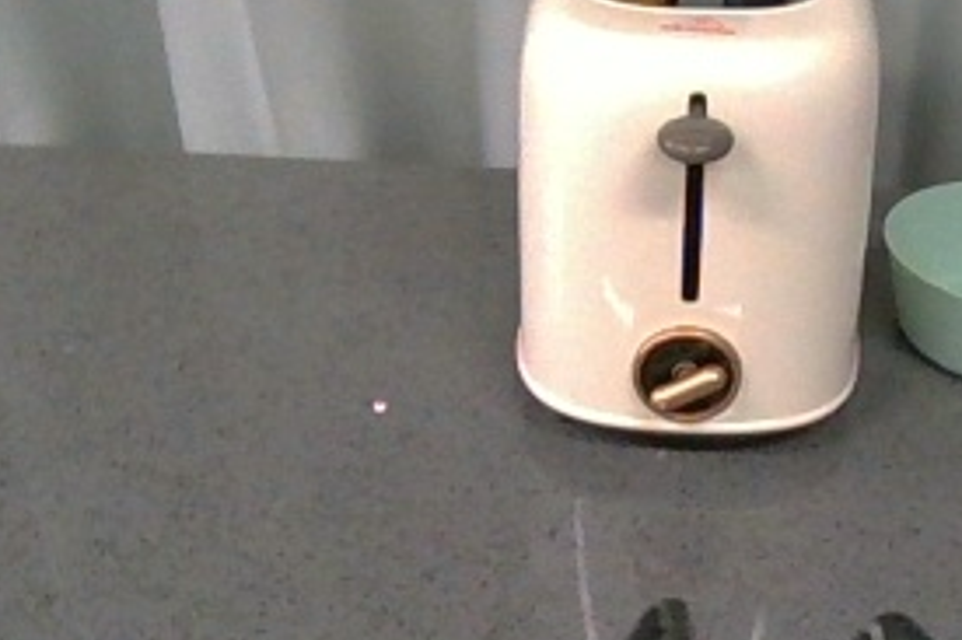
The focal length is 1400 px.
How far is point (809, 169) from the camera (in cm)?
47.1
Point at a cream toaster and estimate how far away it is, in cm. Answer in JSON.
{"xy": [697, 131], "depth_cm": 44.2}
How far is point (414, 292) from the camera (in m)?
0.65
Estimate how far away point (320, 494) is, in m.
0.52
